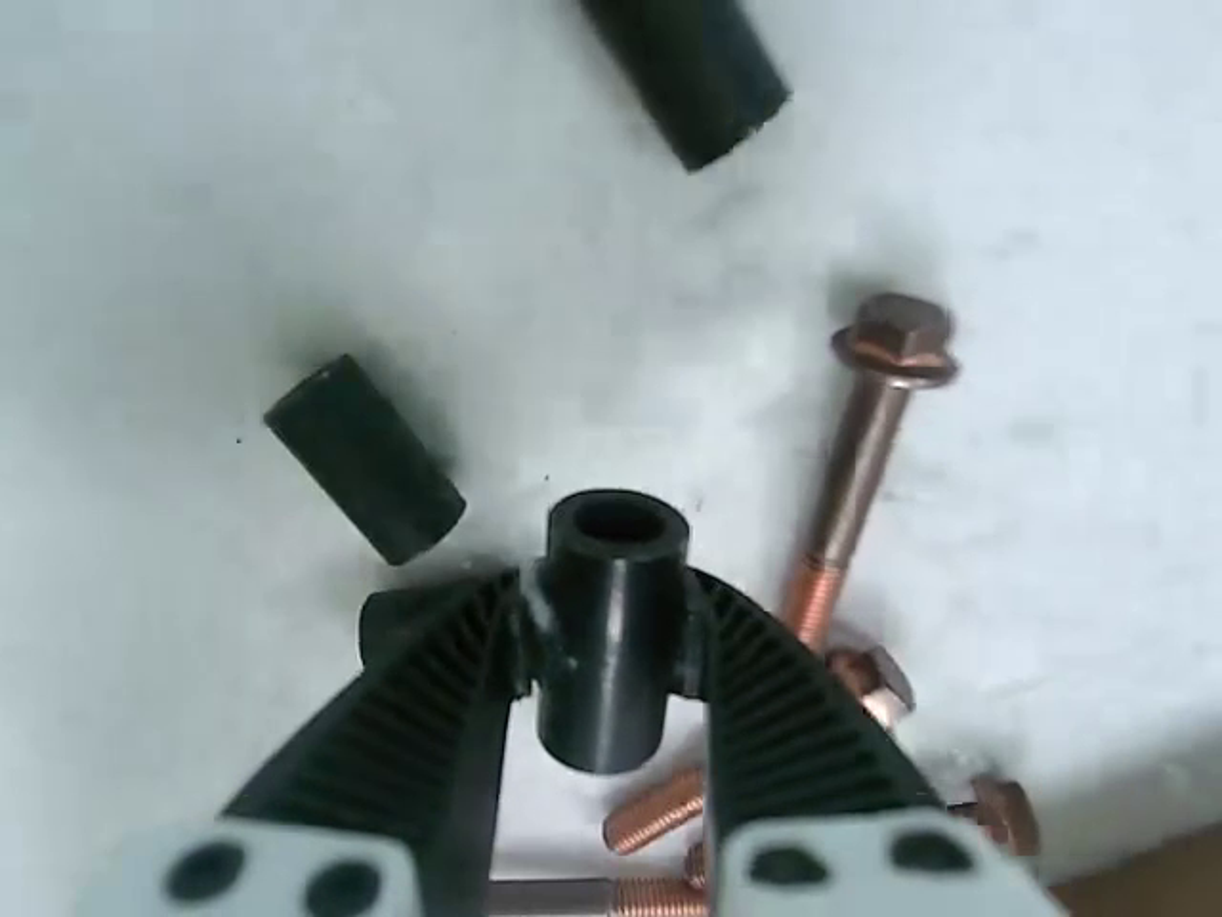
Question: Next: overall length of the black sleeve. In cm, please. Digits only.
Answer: 4

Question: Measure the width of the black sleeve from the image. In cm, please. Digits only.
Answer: 2

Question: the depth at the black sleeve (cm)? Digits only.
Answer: 12

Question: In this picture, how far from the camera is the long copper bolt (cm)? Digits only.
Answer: 15

